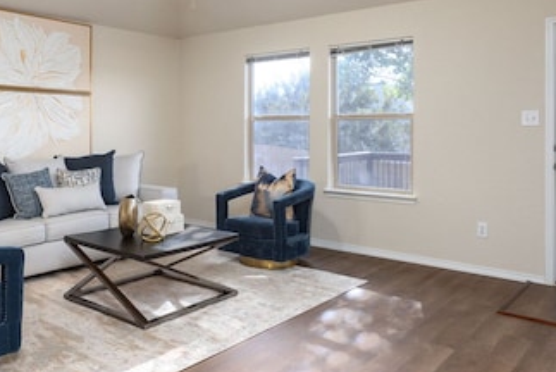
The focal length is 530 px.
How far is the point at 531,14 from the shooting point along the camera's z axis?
441 centimetres

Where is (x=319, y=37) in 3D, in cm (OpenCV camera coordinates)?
(43, -160, 558)

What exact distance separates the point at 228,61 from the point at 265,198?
2137 millimetres

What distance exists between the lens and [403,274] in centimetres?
479

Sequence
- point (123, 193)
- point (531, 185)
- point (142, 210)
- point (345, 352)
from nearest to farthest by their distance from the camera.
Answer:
point (345, 352) → point (142, 210) → point (531, 185) → point (123, 193)

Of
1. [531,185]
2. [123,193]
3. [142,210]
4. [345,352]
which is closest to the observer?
[345,352]

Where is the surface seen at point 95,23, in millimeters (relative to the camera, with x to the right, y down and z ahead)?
(-2060, -1832, 5695)

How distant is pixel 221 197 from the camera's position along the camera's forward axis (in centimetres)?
521

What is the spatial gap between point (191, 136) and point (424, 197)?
3.09 metres

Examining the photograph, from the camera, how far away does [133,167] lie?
220 inches

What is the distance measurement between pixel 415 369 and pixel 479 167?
2412 millimetres

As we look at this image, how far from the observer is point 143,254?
11.4 feet

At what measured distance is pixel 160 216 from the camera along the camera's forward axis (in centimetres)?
375

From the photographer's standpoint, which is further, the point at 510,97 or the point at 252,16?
the point at 252,16

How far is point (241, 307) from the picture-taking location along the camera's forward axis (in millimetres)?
3829

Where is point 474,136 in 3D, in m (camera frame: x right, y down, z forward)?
(1.72, -0.45, 4.82)

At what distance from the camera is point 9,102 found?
4.98 metres

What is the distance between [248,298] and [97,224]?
1.66m

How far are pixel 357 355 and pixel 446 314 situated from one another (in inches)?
39.2

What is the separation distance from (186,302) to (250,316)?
0.52m

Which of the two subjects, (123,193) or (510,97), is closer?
(510,97)

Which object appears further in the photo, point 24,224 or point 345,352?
point 24,224

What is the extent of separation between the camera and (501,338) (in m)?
3.43
